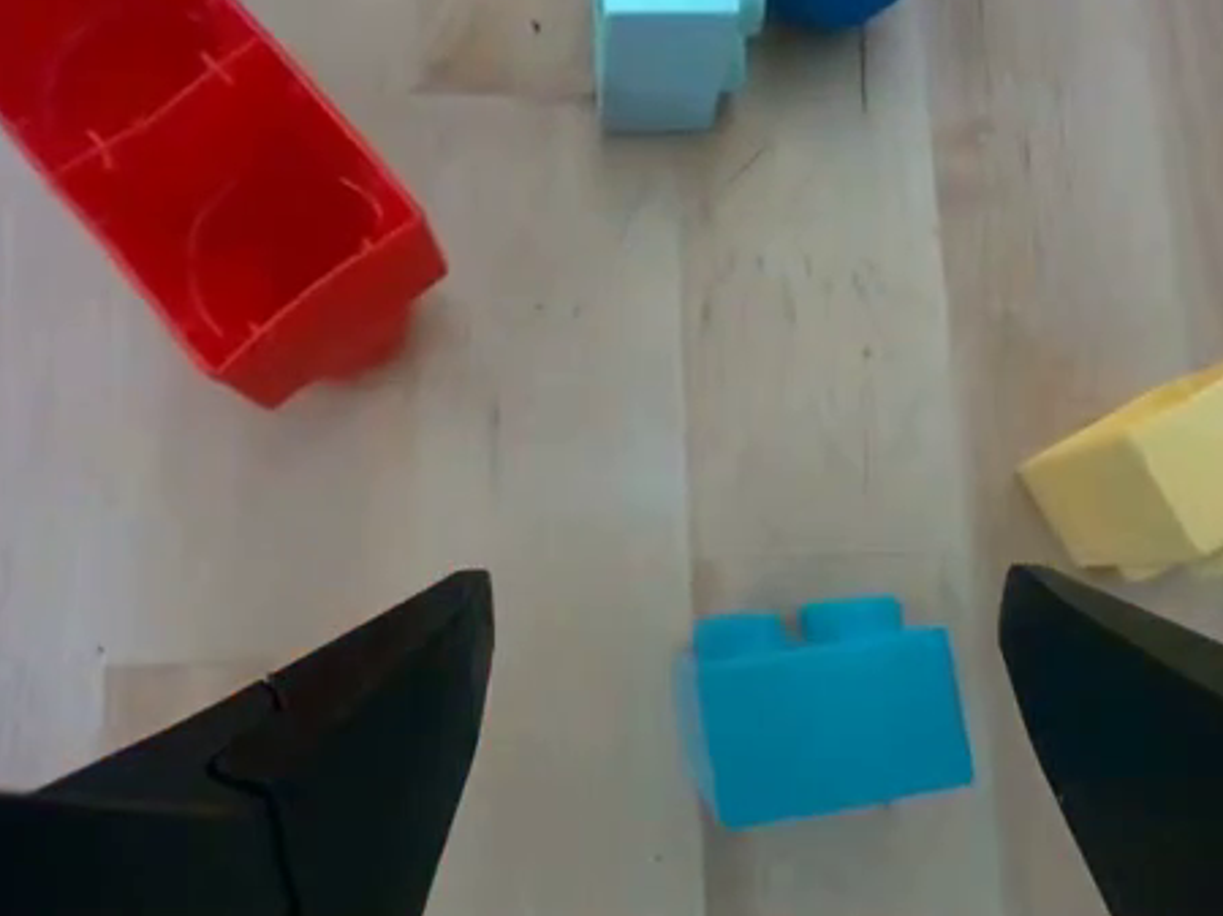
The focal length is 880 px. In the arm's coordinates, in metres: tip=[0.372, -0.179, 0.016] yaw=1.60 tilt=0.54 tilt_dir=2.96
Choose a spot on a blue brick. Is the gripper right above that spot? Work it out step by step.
Blue brick: pixel (819, 713)
Spot straight below the gripper: (741, 603)
Gap right in the picture ≈ 0.007 m
Gap up in the picture ≈ -0.013 m
Picture right, in the arm's axes = (cos(yaw), sin(yaw)) = (cos(1.60), sin(1.60)) = (-0.029, 1.000)
Picture up, in the arm's axes = (-sin(yaw), cos(yaw)) = (-1.000, -0.029)
Move = gap right * picture right + gap up * picture up = 0.007 * (-0.029, 1.000) + (-0.013) * (-1.000, -0.029) = (0.013, 0.007) m
New position = tip + move = (0.372, -0.179) + (0.013, 0.007) = (0.385, -0.172) m
Length of the move = sqrt(0.013^2 + 0.007^2) = 0.015 m
Lined up (within 0.02 m)? 0.015 < 0.02, so yes
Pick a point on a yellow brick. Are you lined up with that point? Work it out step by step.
Yellow brick: pixel (1159, 485)
Spot straight below the gripper: (741, 603)
Gap right in the picture ≈ 0.053 m
Gap up in the picture ≈ 0.014 m
Picture right, in the arm's axes = (cos(yaw), sin(yaw)) = (cos(1.60), sin(1.60)) = (-0.029, 1.000)
Picture up, in the arm's axes = (-sin(yaw), cos(yaw)) = (-1.000, -0.029)
Move = gap right * picture right + gap up * picture up = 0.053 * (-0.029, 1.000) + 0.014 * (-1.000, -0.029) = (-0.016, 0.053) m
New position = tip + move = (0.372, -0.179) + (-0.016, 0.053) = (0.356, -0.126) m
Length of the move = sqrt((-0.016)^2 + 0.053^2) = 0.055 m
Lined up (within 0.02 m)? 0.055 >= 0.02, so no
